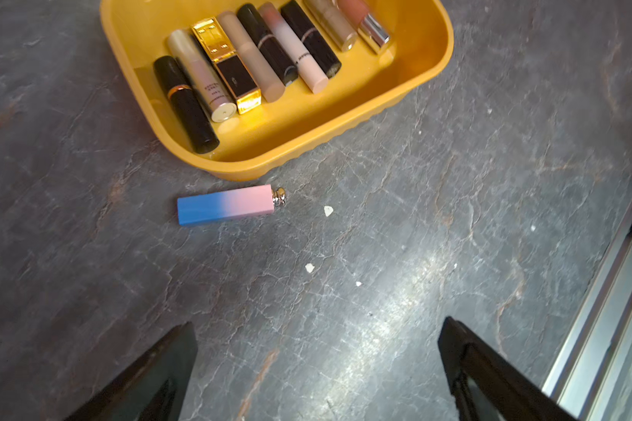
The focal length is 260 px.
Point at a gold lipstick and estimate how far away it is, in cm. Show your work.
Location: (212, 38)
Edge pixels: (203, 20), (253, 107)
Apparent span = sqrt((253 - 203)**2 + (107 - 20)**2) = 100 px
Actual span ~ 8.3 cm
Distance from the camera = focal length * actual span / apparent span = 260 * 8.3 / 100 = 21.6 cm
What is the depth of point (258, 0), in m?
0.25
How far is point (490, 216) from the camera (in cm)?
26.1
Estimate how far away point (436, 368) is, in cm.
21.7
